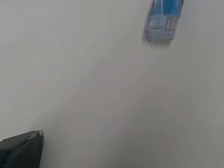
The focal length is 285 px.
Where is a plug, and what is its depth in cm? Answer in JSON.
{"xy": [164, 13], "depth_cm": 12.2}
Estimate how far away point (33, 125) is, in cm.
10.7
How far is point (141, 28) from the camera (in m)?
0.122
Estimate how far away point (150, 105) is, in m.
0.108
